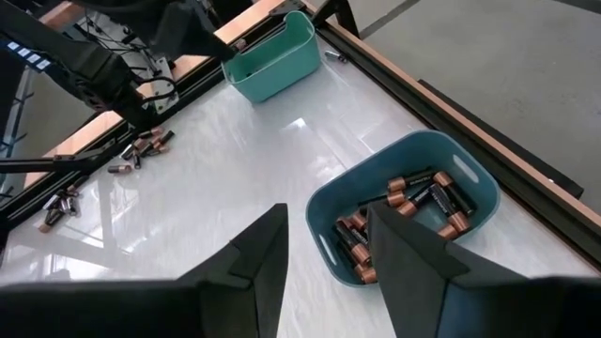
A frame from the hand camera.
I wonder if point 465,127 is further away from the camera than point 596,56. no
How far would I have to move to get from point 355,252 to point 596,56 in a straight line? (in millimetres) 1535
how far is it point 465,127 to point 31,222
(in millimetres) 781
